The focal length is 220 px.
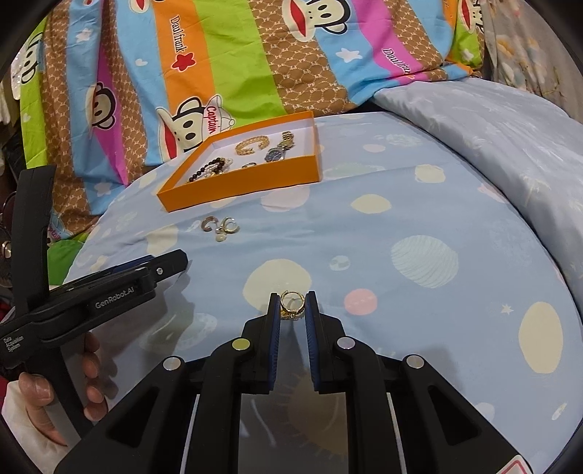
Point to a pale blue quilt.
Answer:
(492,139)

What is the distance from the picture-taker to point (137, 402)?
0.043 m

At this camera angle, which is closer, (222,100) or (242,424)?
(242,424)

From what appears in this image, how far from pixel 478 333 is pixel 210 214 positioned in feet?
0.845

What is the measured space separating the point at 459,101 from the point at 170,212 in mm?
531

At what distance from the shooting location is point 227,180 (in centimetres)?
23.5

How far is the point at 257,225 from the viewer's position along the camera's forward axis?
204mm

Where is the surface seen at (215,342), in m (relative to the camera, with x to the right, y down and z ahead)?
(-0.051, 0.064, 0.133)

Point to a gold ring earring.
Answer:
[292,305]

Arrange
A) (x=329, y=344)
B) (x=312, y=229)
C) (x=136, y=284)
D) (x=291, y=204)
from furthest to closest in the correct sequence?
1. (x=291, y=204)
2. (x=312, y=229)
3. (x=136, y=284)
4. (x=329, y=344)

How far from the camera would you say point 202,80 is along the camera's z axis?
431mm

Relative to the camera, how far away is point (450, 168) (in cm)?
20.0

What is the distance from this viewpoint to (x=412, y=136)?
268 mm

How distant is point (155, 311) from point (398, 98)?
0.469 meters

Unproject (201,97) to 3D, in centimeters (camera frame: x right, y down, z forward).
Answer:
(-23.0, -37.4, 44.9)

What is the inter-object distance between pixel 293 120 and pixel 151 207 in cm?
28.4

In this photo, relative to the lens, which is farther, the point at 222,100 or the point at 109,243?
the point at 222,100

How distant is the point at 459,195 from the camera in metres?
0.168

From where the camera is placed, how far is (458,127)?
0.201 meters
